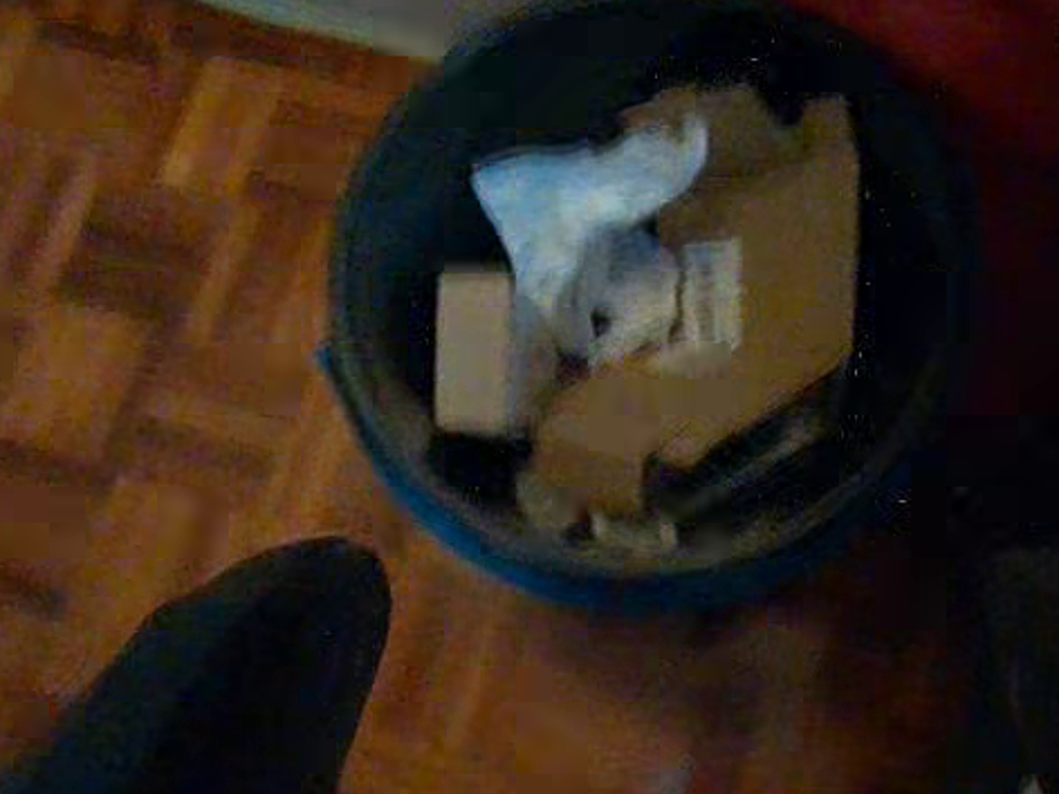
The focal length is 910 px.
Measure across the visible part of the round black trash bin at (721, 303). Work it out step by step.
Real size ≈ 28.3 cm
Edge pixels: (333, 268), (964, 326)
Apparent size = √((964 − 333)² + (326 − 268)²) = 634 px
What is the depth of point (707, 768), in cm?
63.4
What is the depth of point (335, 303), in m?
0.41
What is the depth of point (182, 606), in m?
0.08
